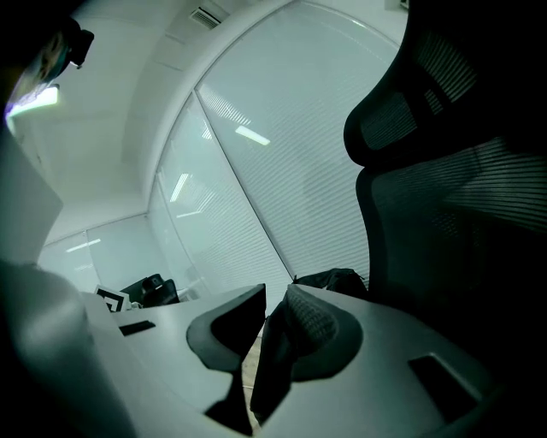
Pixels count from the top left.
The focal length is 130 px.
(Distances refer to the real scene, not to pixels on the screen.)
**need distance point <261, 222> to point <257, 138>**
My estimate is 495 mm.

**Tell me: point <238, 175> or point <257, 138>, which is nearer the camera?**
The nearer one is point <257, 138>.

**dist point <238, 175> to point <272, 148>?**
Close to 271 mm.

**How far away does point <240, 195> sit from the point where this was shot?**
I'd estimate 796 mm.

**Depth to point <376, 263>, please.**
Point <376, 263> sits about 324 mm away.

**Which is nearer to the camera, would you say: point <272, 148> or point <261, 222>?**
That would be point <272, 148>.

